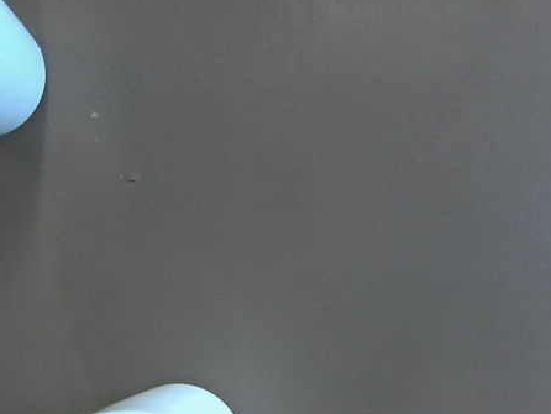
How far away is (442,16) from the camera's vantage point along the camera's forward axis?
0.837 ft

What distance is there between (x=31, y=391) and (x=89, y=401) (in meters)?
0.027

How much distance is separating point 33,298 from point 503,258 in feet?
0.675

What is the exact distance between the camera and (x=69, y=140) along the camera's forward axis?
258 mm

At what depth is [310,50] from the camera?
25.6cm

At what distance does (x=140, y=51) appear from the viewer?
26.0 centimetres

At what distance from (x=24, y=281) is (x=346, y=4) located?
0.192 m

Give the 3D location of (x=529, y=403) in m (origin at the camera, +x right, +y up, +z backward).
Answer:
(0.104, -0.081, -0.242)

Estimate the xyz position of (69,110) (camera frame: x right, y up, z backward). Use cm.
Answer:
(-9.5, 4.5, -25.9)

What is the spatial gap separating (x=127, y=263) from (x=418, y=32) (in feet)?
0.537

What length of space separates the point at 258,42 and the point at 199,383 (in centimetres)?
15.4

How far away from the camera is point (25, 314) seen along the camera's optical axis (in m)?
0.252

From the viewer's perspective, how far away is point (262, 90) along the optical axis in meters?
0.256

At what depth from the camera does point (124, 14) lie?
0.261 m

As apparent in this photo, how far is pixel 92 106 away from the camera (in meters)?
0.259

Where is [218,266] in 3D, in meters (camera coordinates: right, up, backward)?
(-0.025, -0.026, -0.251)

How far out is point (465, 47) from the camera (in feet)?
0.832

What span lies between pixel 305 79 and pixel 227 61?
3.6 centimetres
